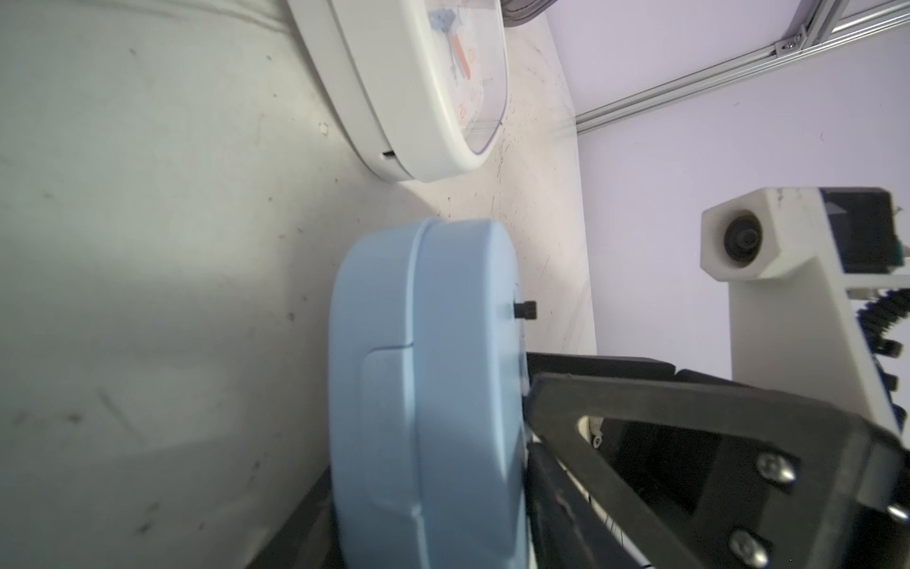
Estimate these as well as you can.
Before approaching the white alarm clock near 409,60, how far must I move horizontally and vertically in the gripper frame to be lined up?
Left 1.0 cm / up 9.9 cm.
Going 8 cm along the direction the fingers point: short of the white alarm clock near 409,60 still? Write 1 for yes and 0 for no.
0
